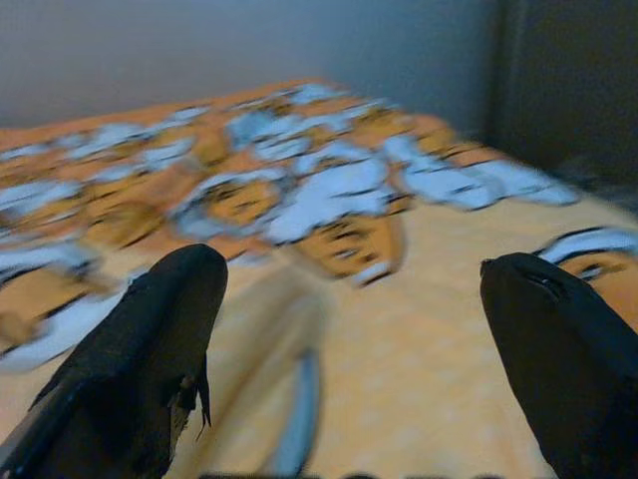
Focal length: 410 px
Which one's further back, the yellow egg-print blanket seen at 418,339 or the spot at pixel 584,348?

the yellow egg-print blanket seen at 418,339

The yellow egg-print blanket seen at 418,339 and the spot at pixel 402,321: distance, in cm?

around 2.2 cm

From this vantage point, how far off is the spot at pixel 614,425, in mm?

around 61 mm

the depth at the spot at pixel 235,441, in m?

around 0.224 m

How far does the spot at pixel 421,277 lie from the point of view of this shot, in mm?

around 356 mm

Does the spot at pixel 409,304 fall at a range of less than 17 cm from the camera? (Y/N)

N

